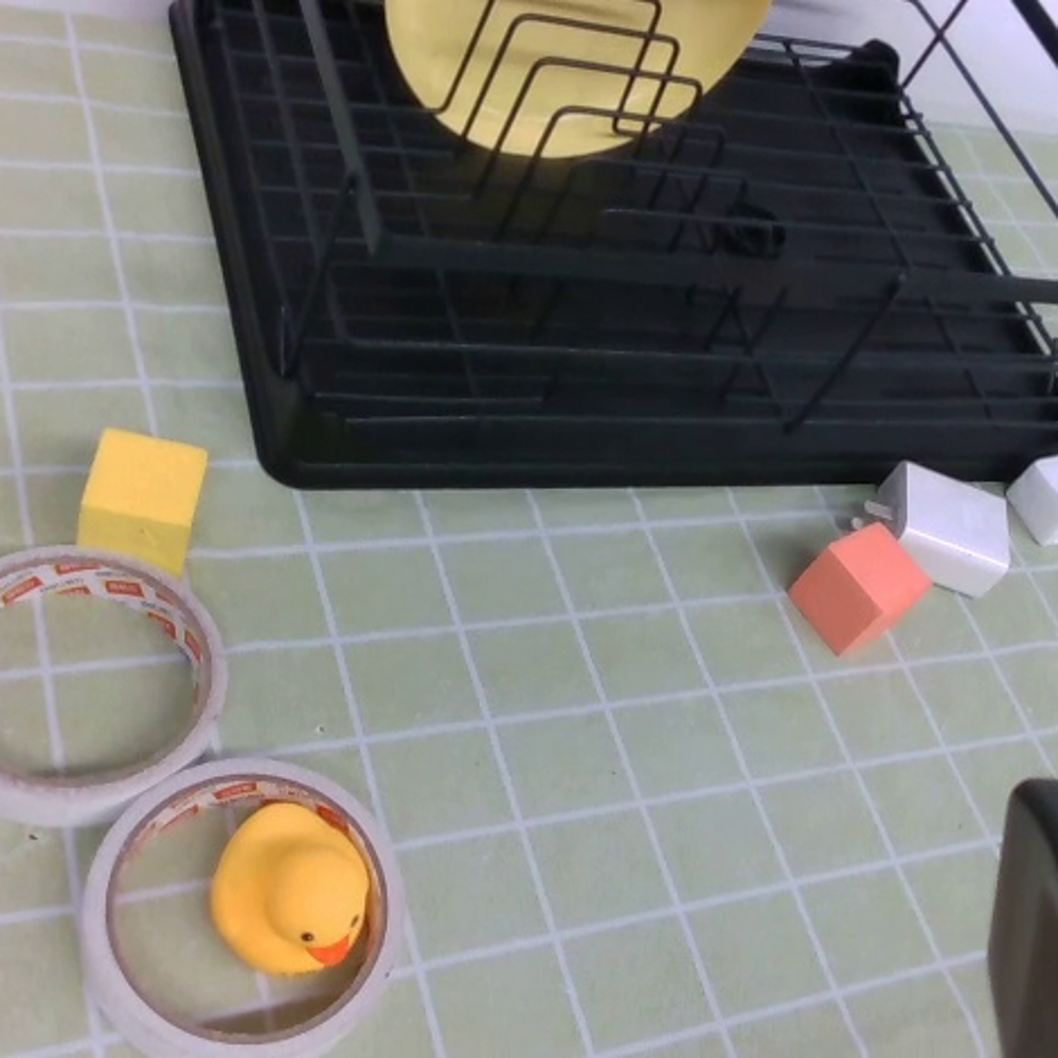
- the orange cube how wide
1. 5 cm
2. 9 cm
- 1. 5 cm
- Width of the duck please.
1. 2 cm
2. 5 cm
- 2. 5 cm
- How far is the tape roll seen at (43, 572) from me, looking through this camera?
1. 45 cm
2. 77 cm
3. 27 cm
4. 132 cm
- 1. 45 cm
